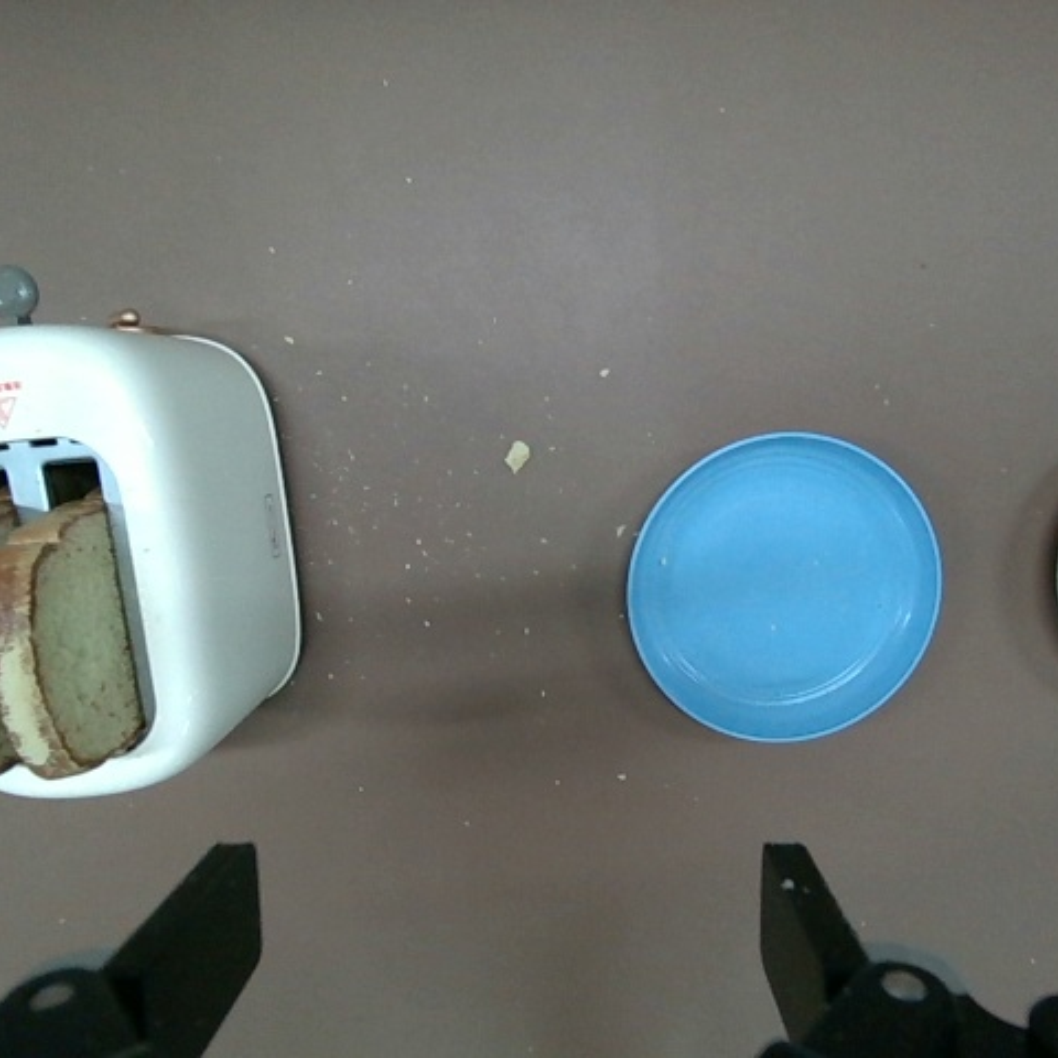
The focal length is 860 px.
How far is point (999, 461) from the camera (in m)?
0.55
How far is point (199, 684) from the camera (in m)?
0.41
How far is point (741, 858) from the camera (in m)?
0.59
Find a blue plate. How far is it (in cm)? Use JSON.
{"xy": [787, 563], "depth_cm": 55.1}
